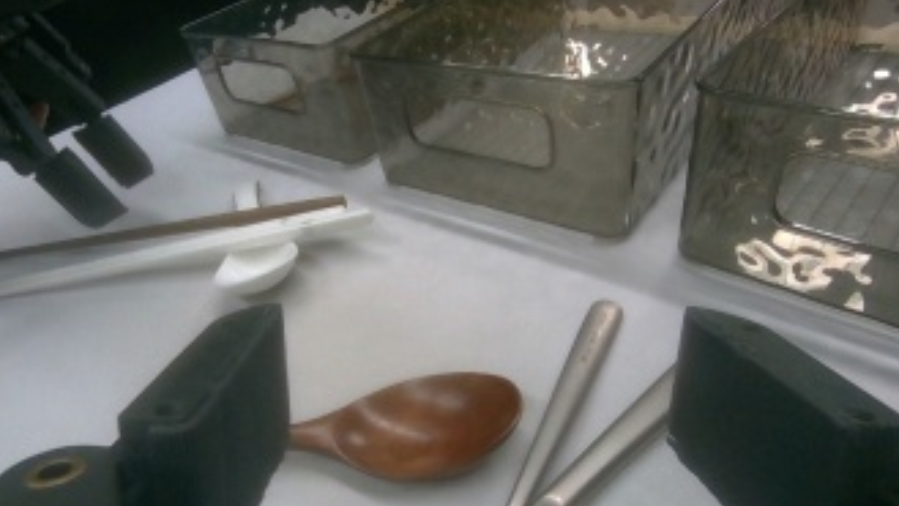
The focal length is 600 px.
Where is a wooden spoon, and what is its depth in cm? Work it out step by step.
Pixel: (416, 430)
Opposite edges: (400, 383), (414, 480)
Size in the image = sqrt((414 - 400)**2 + (480 - 383)**2) = 98 px
Actual size ~ 3.4 cm
Depth = focal length * actual size / size in the image = 600 * 3.4 / 98 = 20.8 cm
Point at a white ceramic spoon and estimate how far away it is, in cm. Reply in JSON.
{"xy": [255, 266], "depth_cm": 28.8}
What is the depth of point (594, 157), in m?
0.253
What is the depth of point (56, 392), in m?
0.264
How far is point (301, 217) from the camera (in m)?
0.312
